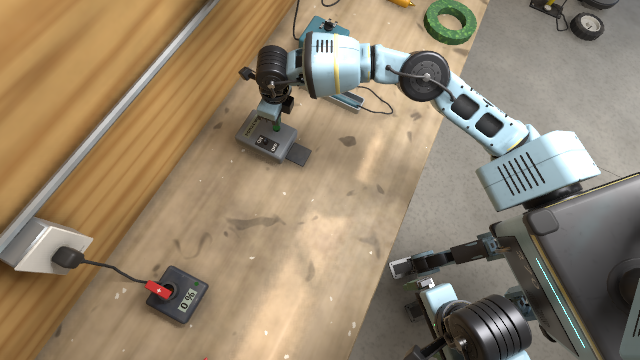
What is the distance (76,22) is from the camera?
453 millimetres

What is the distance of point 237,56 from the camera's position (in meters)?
0.931

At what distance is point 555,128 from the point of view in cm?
214.4

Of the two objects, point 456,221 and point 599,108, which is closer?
point 456,221

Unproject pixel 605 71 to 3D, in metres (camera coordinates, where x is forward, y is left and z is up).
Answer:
(2.368, -2.150, 0.817)

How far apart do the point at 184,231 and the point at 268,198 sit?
235 millimetres

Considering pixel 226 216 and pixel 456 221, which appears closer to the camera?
pixel 226 216

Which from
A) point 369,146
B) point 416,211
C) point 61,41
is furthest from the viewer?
point 416,211

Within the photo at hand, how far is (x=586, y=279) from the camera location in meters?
0.533

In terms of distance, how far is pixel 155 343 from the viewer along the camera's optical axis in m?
0.737

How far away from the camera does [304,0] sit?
45.25 inches

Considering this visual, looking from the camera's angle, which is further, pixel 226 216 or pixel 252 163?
pixel 252 163

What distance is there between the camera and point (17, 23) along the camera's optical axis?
1.271 ft

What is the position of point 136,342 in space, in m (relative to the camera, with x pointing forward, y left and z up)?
(0.734, 0.429, -0.380)

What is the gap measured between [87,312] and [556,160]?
1066mm

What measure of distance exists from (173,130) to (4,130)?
379 millimetres

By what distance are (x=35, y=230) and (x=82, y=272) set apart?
0.262 m

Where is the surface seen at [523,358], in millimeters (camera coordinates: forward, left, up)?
(381, -246, -216)

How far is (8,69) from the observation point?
1.315 feet

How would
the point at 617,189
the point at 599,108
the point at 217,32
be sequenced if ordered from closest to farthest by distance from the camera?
the point at 617,189 → the point at 217,32 → the point at 599,108

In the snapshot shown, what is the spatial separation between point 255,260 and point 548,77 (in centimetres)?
254.2

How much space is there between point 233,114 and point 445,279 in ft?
4.695

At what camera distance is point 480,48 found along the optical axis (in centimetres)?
233.0
